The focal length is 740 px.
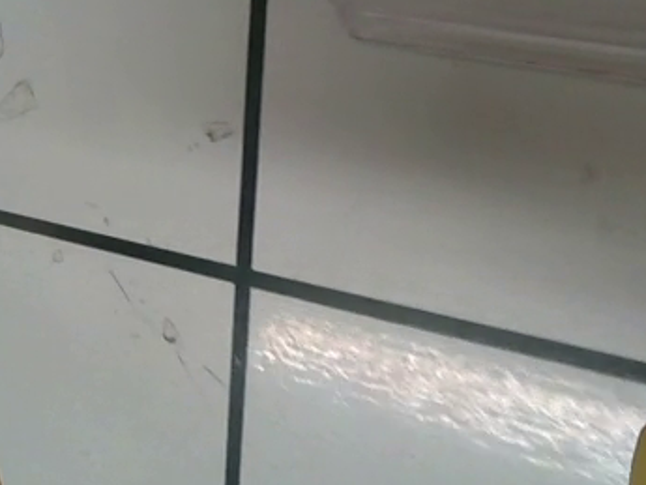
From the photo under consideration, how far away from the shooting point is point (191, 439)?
17.4 centimetres

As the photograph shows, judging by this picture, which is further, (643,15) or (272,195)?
(272,195)

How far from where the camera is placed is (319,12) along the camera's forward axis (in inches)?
5.36

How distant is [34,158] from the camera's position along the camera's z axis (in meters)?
0.174

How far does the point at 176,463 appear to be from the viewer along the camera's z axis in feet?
0.584

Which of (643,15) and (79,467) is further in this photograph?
(79,467)

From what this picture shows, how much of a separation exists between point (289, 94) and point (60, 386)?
10.0cm

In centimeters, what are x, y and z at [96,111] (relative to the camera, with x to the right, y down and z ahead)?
(-5.1, -2.9, 16.3)

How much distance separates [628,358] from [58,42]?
0.134m

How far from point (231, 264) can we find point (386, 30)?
0.194ft

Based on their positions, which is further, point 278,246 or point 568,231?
point 278,246

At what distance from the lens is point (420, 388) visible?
5.78 inches

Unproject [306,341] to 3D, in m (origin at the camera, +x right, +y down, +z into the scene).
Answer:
(-0.004, 0.020, 0.155)

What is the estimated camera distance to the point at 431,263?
0.140m

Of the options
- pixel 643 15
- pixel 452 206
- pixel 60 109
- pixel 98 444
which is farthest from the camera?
pixel 98 444

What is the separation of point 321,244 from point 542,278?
42 mm

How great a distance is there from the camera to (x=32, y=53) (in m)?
0.167

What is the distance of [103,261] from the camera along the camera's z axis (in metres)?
0.172

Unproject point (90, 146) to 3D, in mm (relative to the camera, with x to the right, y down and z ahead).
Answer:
(-53, -22, 166)

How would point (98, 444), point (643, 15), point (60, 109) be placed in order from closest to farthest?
point (643, 15)
point (60, 109)
point (98, 444)

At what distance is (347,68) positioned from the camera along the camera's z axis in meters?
0.137

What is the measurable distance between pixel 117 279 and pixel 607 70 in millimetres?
114
